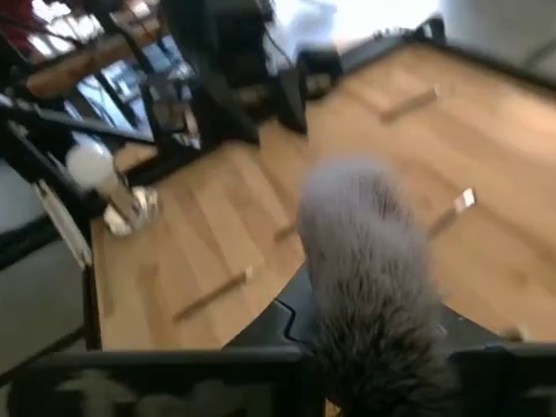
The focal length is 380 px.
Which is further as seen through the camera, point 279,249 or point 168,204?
point 168,204

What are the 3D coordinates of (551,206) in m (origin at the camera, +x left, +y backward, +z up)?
(-0.317, -0.408, 0.002)

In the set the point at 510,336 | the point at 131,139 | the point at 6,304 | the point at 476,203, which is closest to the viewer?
the point at 510,336

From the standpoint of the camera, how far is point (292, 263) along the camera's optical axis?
484mm

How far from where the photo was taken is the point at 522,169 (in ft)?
1.491

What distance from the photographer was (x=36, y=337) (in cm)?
175.7

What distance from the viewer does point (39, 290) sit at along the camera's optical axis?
77.98 inches

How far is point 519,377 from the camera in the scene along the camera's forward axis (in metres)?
0.034

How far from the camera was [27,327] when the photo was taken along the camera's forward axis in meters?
1.823

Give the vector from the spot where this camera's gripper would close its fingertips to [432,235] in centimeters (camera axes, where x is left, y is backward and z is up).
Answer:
(-16.6, -33.1, -1.5)

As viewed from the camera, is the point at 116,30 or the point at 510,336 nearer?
the point at 510,336

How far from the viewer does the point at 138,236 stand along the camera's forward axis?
2.062ft

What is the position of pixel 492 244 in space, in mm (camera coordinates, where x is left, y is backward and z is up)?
(-241, -403, -41)

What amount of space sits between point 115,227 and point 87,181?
0.104 meters

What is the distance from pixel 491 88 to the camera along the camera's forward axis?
579mm

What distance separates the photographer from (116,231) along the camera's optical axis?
0.637m

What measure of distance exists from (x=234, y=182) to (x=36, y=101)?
127.4cm

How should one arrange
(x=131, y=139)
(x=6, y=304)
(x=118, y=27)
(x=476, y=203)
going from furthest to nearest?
(x=6, y=304)
(x=118, y=27)
(x=131, y=139)
(x=476, y=203)

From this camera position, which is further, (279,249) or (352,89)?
(352,89)

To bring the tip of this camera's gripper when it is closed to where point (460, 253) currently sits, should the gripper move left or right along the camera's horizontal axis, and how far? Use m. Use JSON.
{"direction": "right", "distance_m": 0.187}

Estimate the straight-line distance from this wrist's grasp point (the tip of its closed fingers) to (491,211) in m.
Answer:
0.401

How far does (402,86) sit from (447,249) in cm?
36.5

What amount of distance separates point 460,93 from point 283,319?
647mm

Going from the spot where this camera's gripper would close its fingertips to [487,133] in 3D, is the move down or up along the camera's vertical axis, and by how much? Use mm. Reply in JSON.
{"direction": "up", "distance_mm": 126}

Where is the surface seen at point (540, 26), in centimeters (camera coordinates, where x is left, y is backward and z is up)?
(-138.2, -184.9, 96.3)

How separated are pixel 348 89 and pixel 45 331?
1744 mm

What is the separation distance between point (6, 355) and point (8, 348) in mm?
32
